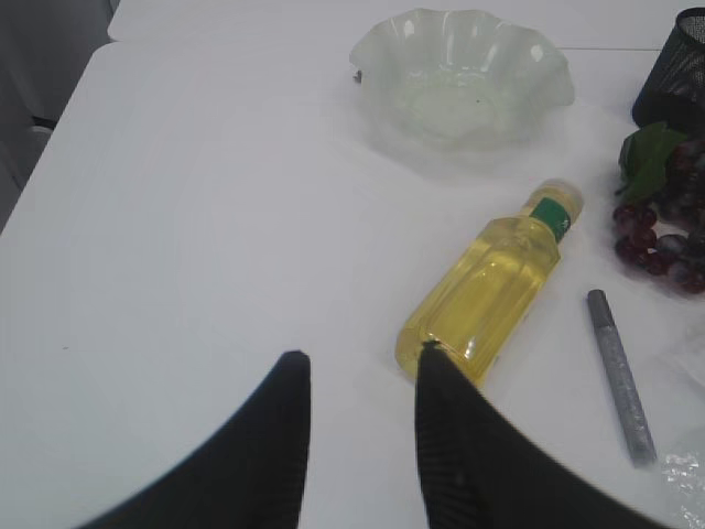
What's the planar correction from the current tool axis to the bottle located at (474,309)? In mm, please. right: 76 mm, then down: 93 mm
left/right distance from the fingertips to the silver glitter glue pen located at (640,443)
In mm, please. right: 181 mm
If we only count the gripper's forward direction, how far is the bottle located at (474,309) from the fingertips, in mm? approximately 217 mm
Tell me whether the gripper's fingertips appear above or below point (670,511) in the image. above
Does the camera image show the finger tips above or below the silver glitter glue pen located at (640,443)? above
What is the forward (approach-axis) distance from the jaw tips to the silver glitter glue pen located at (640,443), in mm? approximately 183 mm
